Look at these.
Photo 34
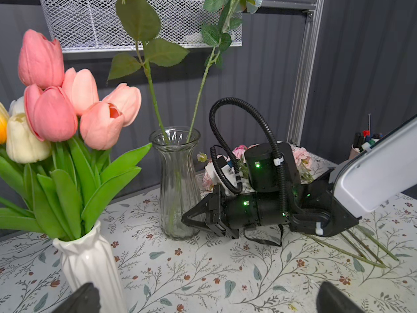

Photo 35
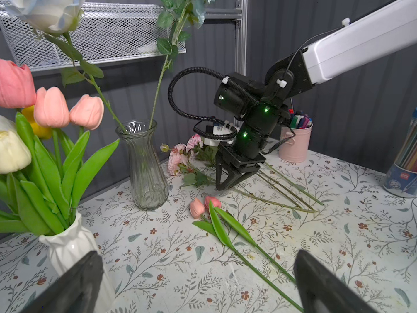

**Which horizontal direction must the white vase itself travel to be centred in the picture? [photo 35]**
right

